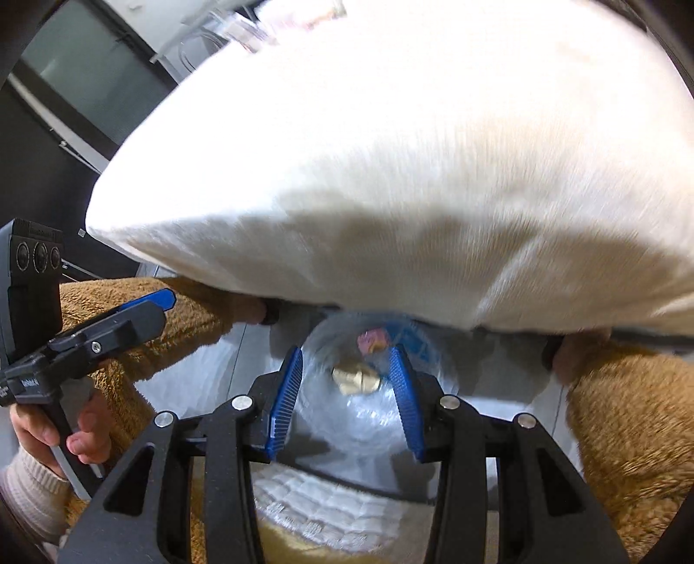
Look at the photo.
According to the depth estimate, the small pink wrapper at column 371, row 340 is 51.4 cm from the camera.
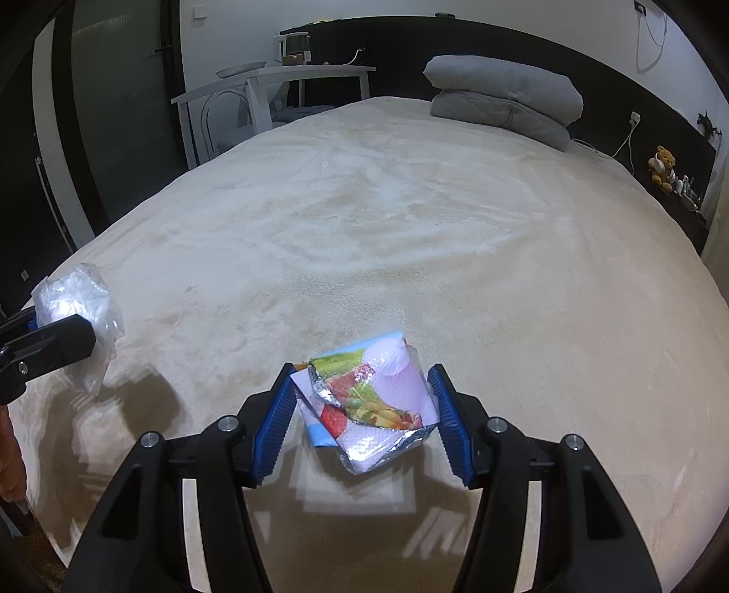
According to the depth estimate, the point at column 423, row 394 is 9.7 cm from the camera.
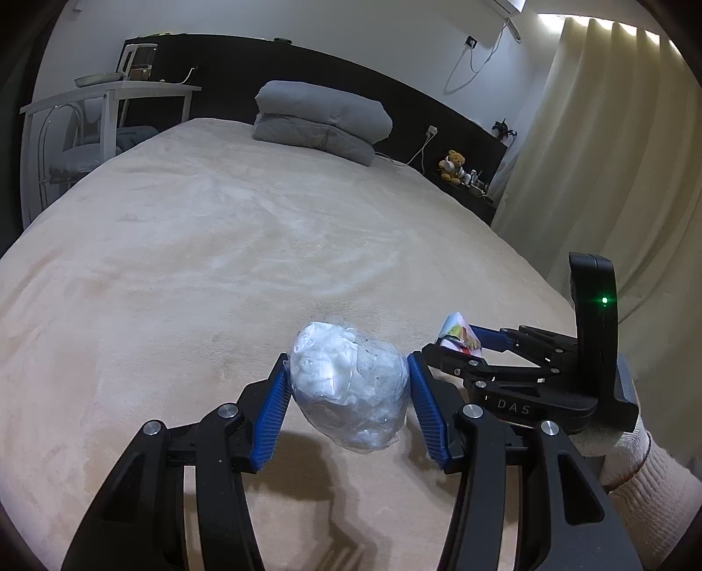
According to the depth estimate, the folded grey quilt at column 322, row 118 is 107.3 cm from the camera.
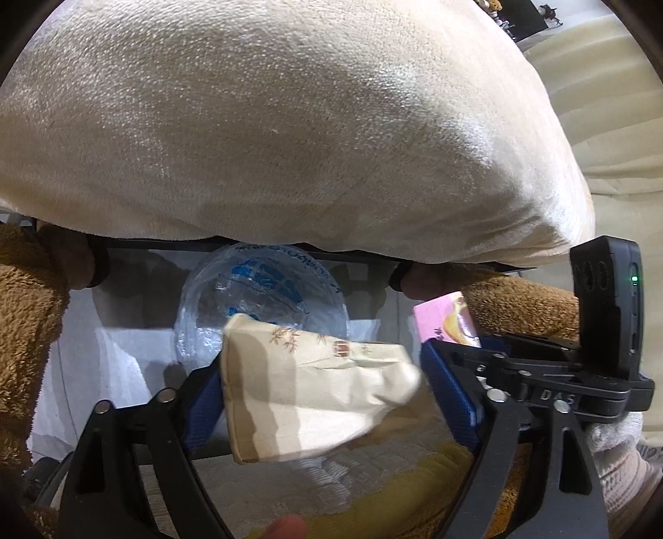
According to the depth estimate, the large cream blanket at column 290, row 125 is 7.3 cm from the camera.
